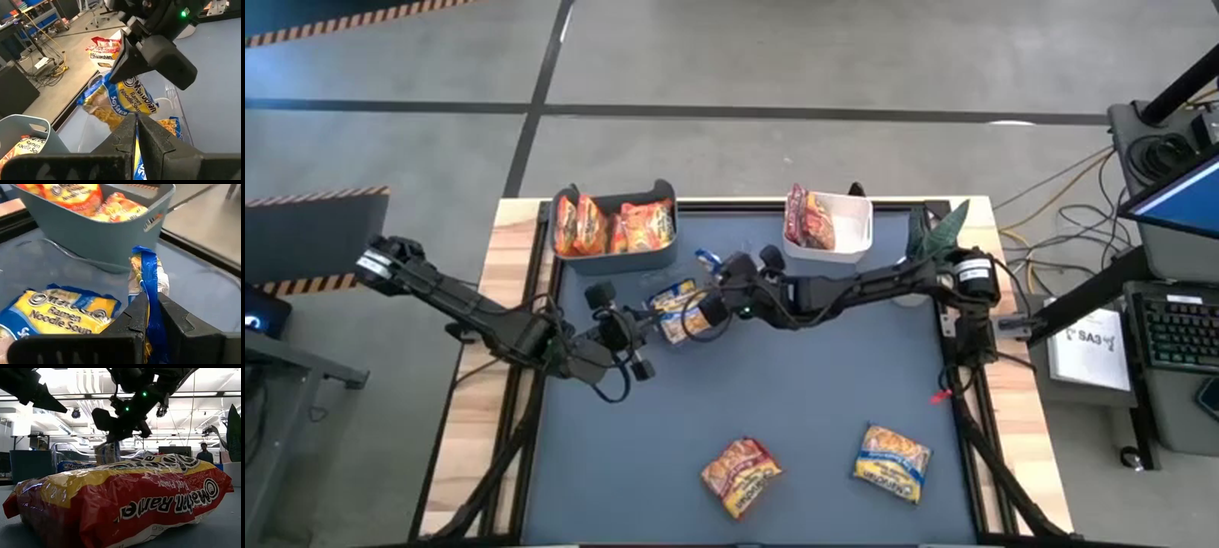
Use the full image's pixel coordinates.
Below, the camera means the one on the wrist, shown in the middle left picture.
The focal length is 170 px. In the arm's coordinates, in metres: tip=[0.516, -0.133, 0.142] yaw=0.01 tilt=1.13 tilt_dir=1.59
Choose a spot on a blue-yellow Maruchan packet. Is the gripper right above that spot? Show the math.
Blue-yellow Maruchan packet: at (148, 284)
Where the gripper would land: (149, 362)
Gap right in the image ~ -0.004 m
Gap up in the image ~ 0.010 m
Image right, in the arm's axes = (cos(yaw), sin(yaw)) = (cos(0.01), sin(0.01)) = (1.000, 0.010)
Image up, in the arm's axes = (-sin(yaw), cos(yaw)) = (-0.010, 1.000)
Move = gap right * image right + gap up * image up = -0.004 * (1.000, 0.010) + 0.010 * (-0.010, 1.000) = (-0.004, 0.010) m
Goal = tip + move = (0.516, -0.133) + (-0.004, 0.010) = (0.512, -0.123) m
Length of the move = sqrt((-0.004)**2 + 0.010**2) = 0.011 m
Lined up (within 0.02 m)? 0.011 < 0.02, so yes
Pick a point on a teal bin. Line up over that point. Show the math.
Teal bin: at (129, 229)
Where the gripper would land: (149, 362)
Gap right in the image ~ -0.025 m
Gap up in the image ~ 0.131 m
Image right, in the arm's axes = (cos(yaw), sin(yaw)) = (cos(0.01), sin(0.01)) = (1.000, 0.010)
Image up, in the arm's axes = (-sin(yaw), cos(yaw)) = (-0.010, 1.000)
Move = gap right * image right + gap up * image up = -0.025 * (1.000, 0.010) + 0.131 * (-0.010, 1.000) = (-0.026, 0.131) m
Goal = tip + move = (0.516, -0.133) + (-0.026, 0.131) = (0.490, -0.002) m
Length of the move = sqrt((-0.026)**2 + 0.131**2) = 0.134 m
Lined up before moving (within 0.02 m)? 0.134 >= 0.02, so no
